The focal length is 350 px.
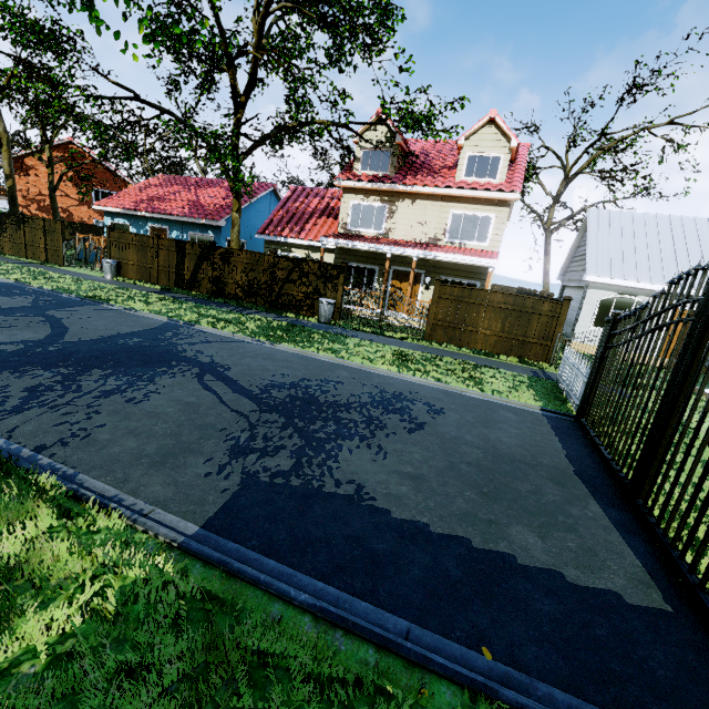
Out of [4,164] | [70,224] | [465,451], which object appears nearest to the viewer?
[465,451]

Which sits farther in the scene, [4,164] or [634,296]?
[4,164]

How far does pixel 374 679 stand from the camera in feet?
8.16

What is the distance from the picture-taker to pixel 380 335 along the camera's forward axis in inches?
552

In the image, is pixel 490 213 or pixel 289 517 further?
pixel 490 213

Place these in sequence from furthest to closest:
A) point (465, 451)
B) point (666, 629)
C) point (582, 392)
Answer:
1. point (582, 392)
2. point (465, 451)
3. point (666, 629)

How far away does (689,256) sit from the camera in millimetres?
14828

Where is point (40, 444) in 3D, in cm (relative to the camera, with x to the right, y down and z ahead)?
(-407, 117, 459)

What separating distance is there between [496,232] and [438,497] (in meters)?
14.5

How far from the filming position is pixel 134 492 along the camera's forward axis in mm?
4008

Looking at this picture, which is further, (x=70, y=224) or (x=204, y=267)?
(x=70, y=224)

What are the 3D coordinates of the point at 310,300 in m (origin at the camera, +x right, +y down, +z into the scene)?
(-1.91, -2.34, 15.44)

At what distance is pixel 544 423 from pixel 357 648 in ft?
21.6

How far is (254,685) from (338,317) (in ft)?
43.4

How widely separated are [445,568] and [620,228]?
18861 millimetres

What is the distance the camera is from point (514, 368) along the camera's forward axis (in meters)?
11.9

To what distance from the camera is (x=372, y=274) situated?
18.3 metres

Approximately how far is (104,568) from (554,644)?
386 centimetres

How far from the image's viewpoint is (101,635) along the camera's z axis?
2361 mm

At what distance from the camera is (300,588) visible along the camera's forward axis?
315 cm

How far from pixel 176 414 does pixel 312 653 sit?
14.1 ft

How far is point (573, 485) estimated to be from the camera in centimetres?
542

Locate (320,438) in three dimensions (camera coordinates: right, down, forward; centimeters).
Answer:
(-55, 135, 574)
